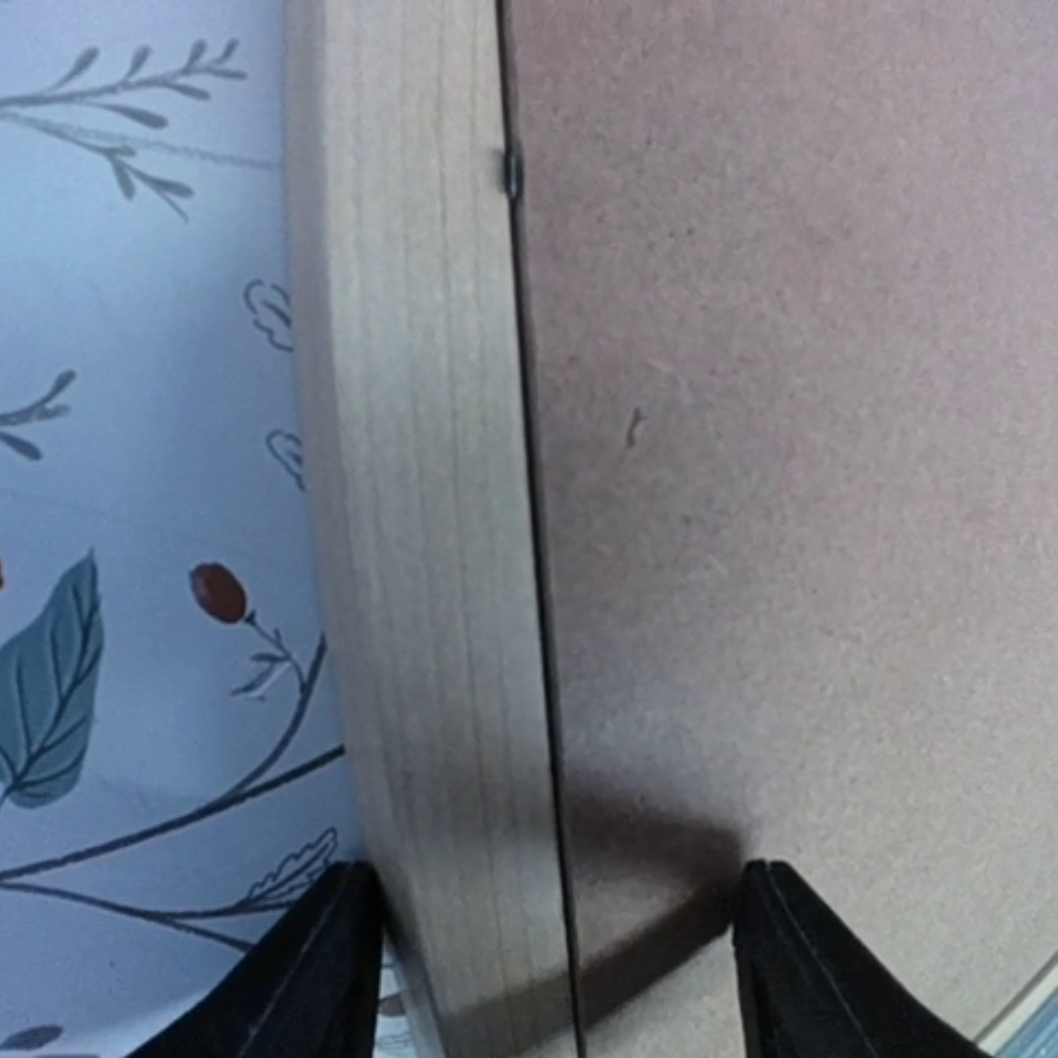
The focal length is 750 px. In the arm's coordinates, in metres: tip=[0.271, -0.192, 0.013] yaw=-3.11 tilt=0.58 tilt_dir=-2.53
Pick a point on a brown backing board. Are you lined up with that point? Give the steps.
Brown backing board: at (893, 276)
Where the gripper would land: (558, 898)
Offset right in the picture ≈ 0.061 m
Offset up in the picture ≈ 0.087 m
Picture right, in the arm's axes = (cos(yaw), sin(yaw)) = (cos(-3.11), sin(-3.11)) = (-1.000, -0.032)
Picture up, in the arm's axes = (-sin(yaw), cos(yaw)) = (0.032, -1.000)
Move = offset right · picture right + offset up · picture up = 0.061 · (-1.000, -0.032) + 0.087 · (0.032, -1.000) = (-0.058, -0.089) m
New position = tip + move = (0.271, -0.192) + (-0.058, -0.089) = (0.213, -0.281) m
Distance to move = √((-0.058)² + (-0.089)²) = 0.106 m
Lined up (within 0.02 m)? 0.106 ≥ 0.02, so no
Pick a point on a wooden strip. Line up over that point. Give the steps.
Wooden strip: at (397, 208)
Where the gripper would land: (558, 898)
Offset right in the picture ≈ -0.020 m
Offset up in the picture ≈ 0.084 m
Picture right, in the arm's axes = (cos(yaw), sin(yaw)) = (cos(-3.11), sin(-3.11)) = (-1.000, -0.032)
Picture up, in the arm's axes = (-sin(yaw), cos(yaw)) = (0.032, -1.000)
Move = offset right · picture right + offset up · picture up = -0.020 · (-1.000, -0.032) + 0.084 · (0.032, -1.000) = (0.023, -0.083) m
New position = tip + move = (0.271, -0.192) + (0.023, -0.083) = (0.294, -0.275) m
Distance to move = √(0.023² + (-0.083)²) = 0.086 m
Lined up before moving (within 0.02 m)? 0.086 ≥ 0.02, so no
